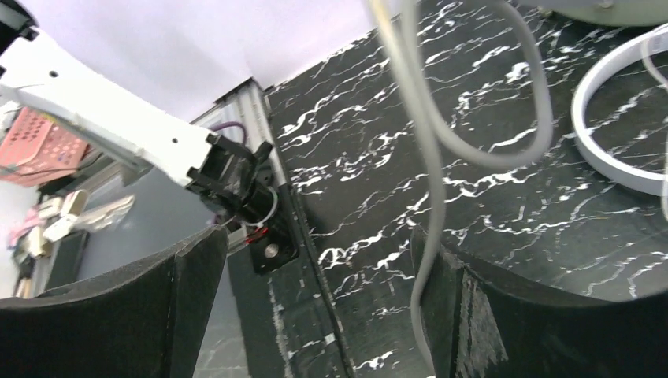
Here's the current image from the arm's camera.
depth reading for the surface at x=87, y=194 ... 75.9cm
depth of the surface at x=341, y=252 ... 43.8cm
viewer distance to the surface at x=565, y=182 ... 36.9cm
